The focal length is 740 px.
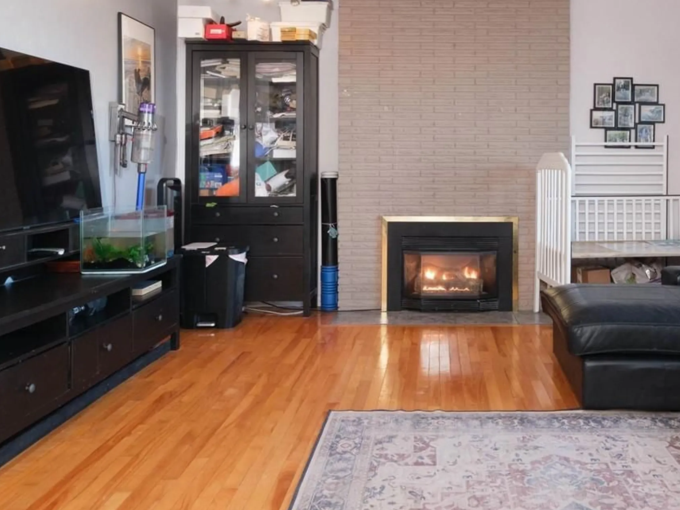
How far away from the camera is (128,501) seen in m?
2.69

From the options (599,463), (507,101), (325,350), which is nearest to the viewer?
(599,463)

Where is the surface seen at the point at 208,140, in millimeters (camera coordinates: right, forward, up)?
(-969, 5725, 880)

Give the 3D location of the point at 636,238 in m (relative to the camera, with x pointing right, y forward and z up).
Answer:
(2.41, 5.71, 0.12)

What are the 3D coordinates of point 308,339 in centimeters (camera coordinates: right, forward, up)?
(-18, 500, -54)

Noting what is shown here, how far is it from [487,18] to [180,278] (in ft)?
9.84

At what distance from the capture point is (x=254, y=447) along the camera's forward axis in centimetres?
310

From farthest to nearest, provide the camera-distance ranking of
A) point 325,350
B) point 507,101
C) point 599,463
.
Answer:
point 507,101, point 325,350, point 599,463

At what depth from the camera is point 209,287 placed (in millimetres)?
5357

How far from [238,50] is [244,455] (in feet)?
11.4

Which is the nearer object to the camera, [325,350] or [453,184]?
[325,350]

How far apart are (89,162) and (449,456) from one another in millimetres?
2747

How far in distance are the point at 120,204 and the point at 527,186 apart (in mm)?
2955

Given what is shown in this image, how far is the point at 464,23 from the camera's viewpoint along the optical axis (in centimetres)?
556

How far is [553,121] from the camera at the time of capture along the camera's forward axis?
5.57 meters

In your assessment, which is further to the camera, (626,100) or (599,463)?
(626,100)

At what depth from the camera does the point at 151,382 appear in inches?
161

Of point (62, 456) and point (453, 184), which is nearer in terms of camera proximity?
point (62, 456)

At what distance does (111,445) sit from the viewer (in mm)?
3225

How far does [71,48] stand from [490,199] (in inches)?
122

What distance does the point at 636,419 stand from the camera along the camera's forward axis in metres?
3.15

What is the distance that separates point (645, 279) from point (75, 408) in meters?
4.09

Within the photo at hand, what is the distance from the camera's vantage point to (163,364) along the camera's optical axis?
4478 mm
